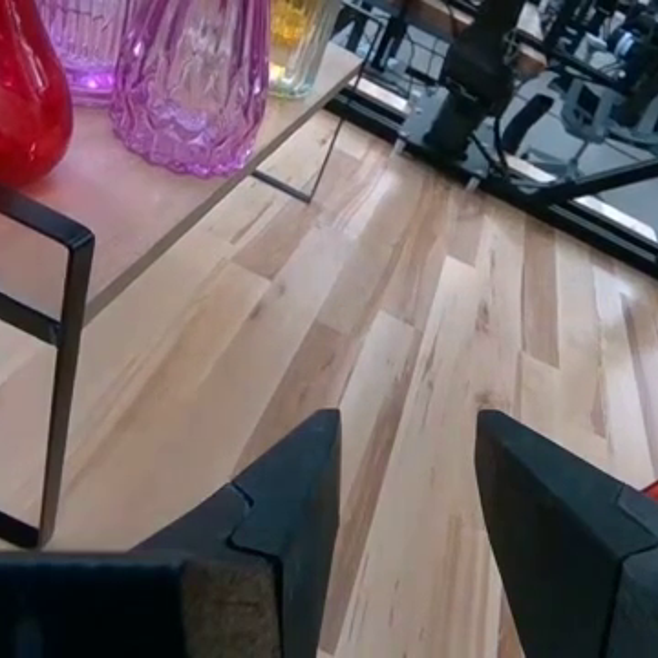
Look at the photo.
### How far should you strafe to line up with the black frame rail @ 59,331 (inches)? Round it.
4 in left to line up with the black frame rail @ 59,331.

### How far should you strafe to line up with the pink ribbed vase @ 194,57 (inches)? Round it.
3 in left to line up with the pink ribbed vase @ 194,57.

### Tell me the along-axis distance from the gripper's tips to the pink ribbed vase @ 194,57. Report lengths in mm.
182 mm or so.

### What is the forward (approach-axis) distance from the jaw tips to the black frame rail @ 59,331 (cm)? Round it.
That'd be 8 cm.

